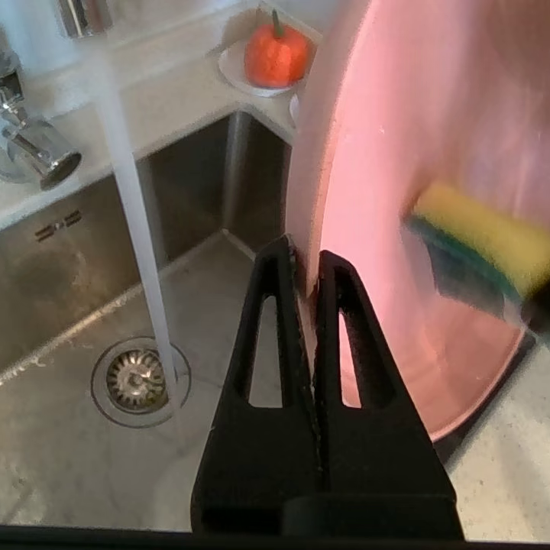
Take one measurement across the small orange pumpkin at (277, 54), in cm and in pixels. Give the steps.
True size ≈ 7.8 cm
Edges: (252, 83), (298, 31)
Size in the image = √((298 - 252)² + (83 - 31)²) = 69 px
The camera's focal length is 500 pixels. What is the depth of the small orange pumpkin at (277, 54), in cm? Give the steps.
Distance = focal length × true size / size in the image = 500 × 7.8 / 69 = 56.5 cm
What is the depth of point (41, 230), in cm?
50.0
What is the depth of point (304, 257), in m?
0.114
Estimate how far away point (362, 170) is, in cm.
15.2
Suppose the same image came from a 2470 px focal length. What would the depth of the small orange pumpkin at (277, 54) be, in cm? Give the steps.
Distance = focal length × true size / size in the image = 2470 × 7.8 / 69 = 279.2 cm
